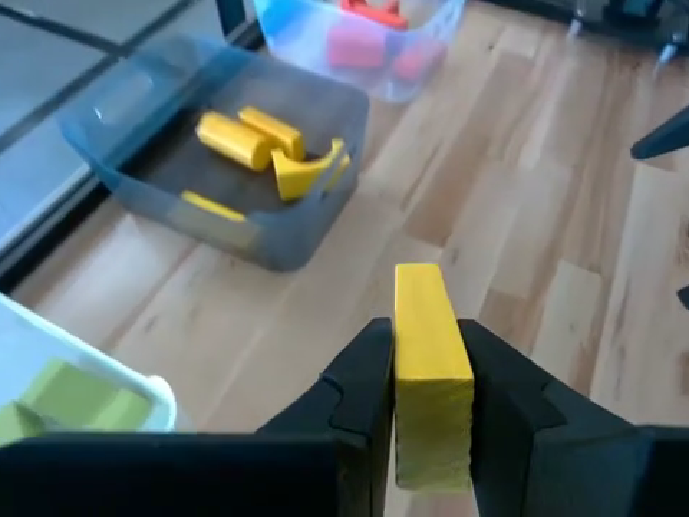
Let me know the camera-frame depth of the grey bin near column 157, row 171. 16.6 inches
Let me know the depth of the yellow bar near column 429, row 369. 3.2 inches
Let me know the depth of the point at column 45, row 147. 68.2 inches
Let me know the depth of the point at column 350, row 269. 14.4 inches
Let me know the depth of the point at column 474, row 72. 19.6 inches
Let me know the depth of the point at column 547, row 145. 17.1 inches
